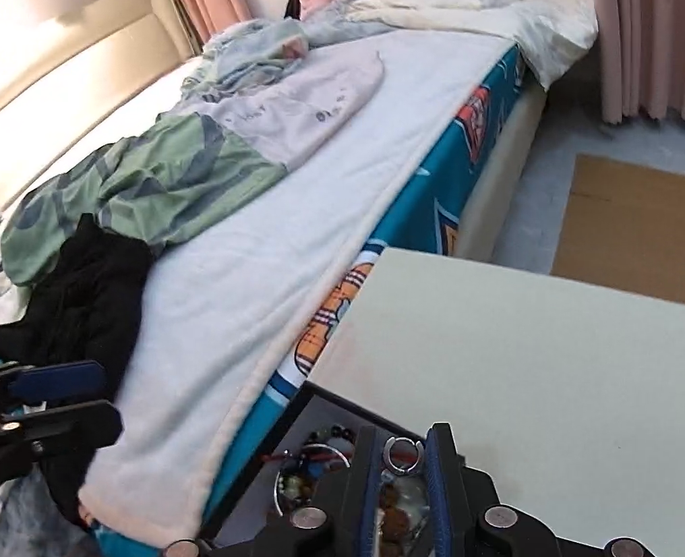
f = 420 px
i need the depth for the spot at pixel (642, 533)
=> About 0.157 m.
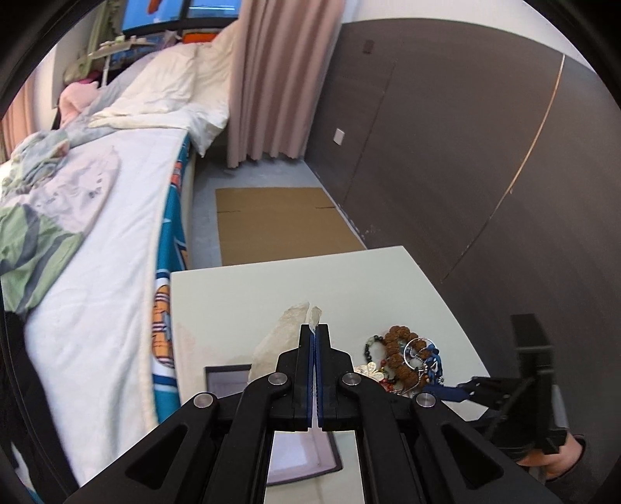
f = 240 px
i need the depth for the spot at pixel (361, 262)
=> About 0.422 m.
